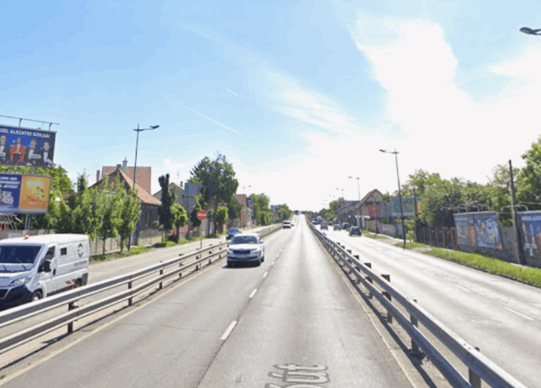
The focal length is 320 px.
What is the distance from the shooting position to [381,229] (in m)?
65.4

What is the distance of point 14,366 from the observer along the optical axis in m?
5.53

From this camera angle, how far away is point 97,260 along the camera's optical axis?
2429cm

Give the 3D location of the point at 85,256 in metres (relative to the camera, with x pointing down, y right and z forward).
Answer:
(2.57, -7.57, 12.98)

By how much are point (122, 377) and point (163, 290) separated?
774cm

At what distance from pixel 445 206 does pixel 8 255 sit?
39497mm

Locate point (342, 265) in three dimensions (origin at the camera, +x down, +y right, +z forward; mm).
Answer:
(4314, 4329, 19342)

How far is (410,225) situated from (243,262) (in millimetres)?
43539

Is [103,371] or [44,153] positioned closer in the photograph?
[103,371]

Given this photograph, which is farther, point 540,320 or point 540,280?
point 540,280

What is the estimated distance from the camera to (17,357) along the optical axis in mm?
5932

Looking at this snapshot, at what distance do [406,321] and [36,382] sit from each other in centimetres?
655

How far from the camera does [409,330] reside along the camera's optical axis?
610 cm

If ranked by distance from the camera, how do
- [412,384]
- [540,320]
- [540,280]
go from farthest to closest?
[540,280] > [540,320] > [412,384]

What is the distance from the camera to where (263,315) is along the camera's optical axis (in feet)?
29.0

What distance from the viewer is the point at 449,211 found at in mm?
36669

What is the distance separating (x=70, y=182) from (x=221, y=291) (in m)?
34.5

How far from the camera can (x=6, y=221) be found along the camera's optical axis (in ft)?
83.8

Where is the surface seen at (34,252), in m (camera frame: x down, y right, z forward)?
(1.93, -7.68, 10.29)

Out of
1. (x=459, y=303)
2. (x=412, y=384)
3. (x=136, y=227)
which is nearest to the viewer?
(x=412, y=384)

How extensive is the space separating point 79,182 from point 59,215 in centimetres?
304

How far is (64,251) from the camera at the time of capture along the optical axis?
11472mm

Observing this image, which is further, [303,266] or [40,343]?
[303,266]
